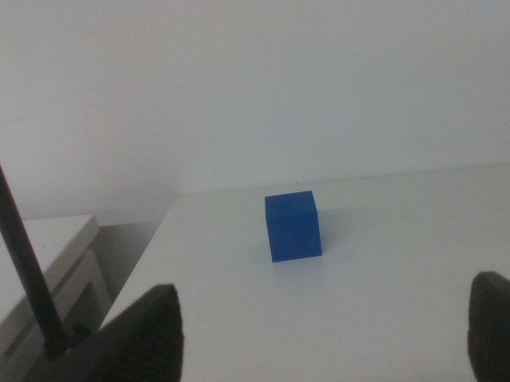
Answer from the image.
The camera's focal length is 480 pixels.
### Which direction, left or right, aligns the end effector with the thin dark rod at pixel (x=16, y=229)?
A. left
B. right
A

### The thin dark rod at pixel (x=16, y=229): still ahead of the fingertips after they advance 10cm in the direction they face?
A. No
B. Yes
B

